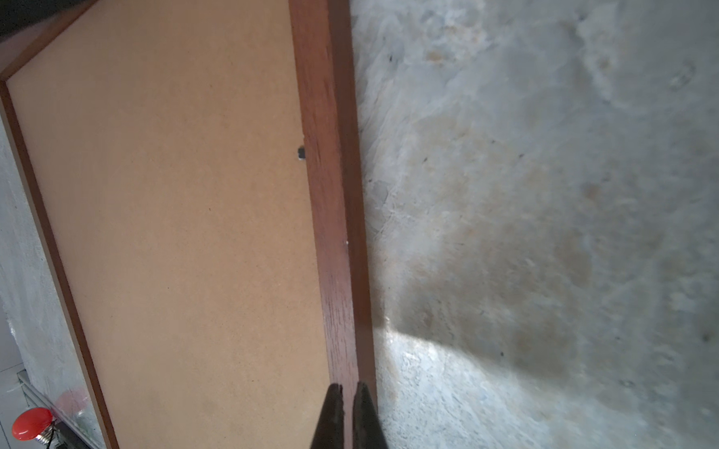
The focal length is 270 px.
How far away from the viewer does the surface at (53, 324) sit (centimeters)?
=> ~34.4 centimeters
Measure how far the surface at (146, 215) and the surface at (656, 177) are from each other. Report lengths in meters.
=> ~0.237 meters
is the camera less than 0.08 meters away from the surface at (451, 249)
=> no
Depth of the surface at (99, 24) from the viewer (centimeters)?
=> ~15.2 centimeters
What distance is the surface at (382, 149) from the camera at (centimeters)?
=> ~10.5 centimeters
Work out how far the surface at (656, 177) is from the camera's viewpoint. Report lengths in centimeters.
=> ~7.3 centimeters
